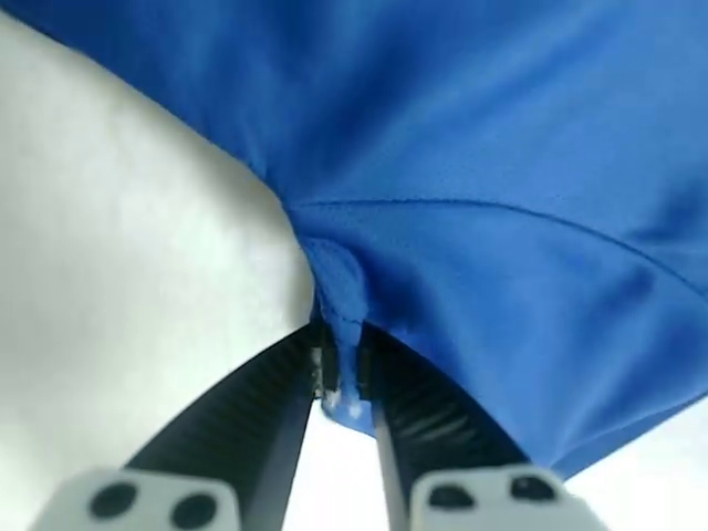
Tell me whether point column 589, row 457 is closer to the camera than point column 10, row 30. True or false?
false

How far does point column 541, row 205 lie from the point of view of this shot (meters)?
0.132 metres

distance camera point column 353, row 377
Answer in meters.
0.132 metres

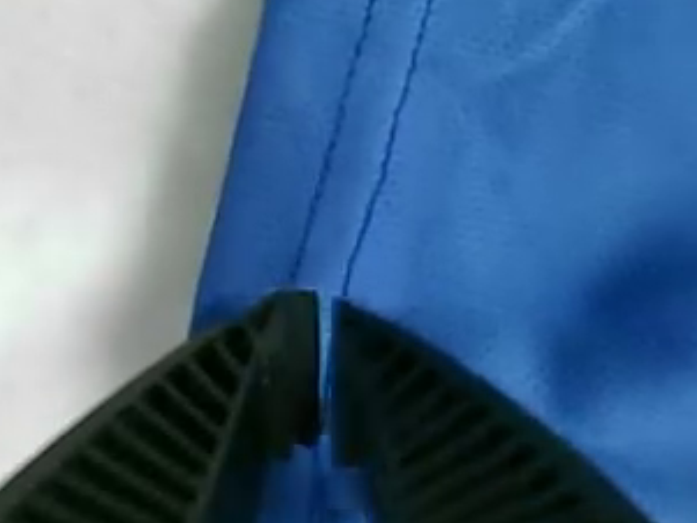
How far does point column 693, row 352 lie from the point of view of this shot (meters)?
0.148 metres

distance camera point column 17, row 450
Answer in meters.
0.159 metres

